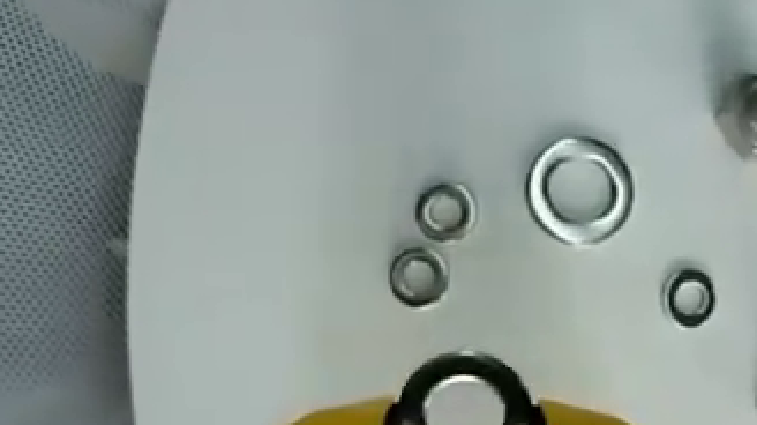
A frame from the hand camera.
In reality, the small washer located at (x=437, y=227) is 1.9 cm wide.
The depth at the small washer located at (x=437, y=227) is 16.3 cm.
